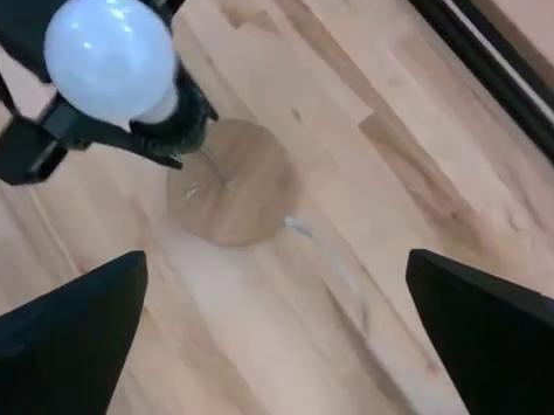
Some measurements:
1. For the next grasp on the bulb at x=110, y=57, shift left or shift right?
left
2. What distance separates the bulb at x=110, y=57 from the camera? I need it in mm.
167
